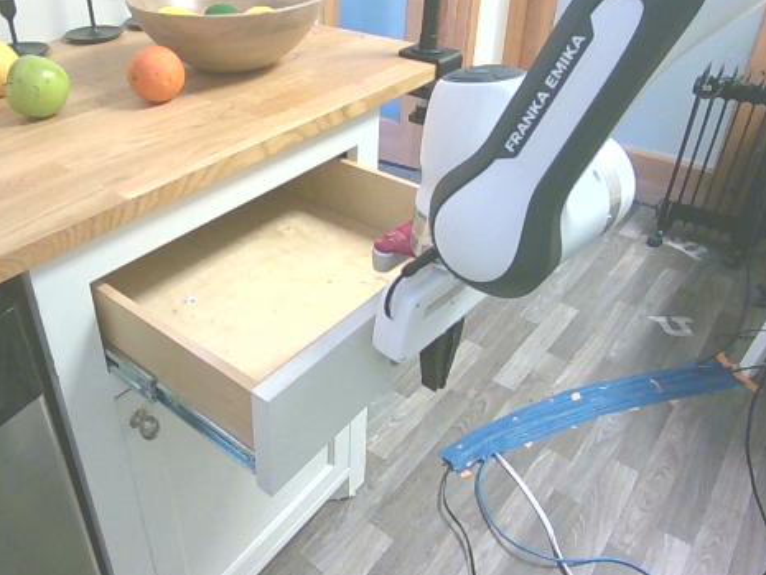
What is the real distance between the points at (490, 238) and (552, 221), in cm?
4.1
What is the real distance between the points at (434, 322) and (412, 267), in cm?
6.9
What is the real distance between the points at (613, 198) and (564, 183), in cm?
9.4
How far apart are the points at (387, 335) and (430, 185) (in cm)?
13.8
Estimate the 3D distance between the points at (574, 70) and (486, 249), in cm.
12.7
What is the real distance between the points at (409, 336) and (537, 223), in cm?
19.6
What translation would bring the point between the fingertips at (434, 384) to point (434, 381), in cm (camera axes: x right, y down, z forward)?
-0.4, -0.8, -1.8
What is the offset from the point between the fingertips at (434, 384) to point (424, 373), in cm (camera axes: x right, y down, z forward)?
-1.3, -1.6, -1.2
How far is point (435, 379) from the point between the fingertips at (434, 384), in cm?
2.4
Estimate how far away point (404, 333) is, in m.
0.563
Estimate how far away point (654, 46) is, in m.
0.355
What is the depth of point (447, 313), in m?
0.613
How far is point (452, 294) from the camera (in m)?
0.612
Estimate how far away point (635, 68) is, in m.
0.363
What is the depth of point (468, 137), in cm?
52.2
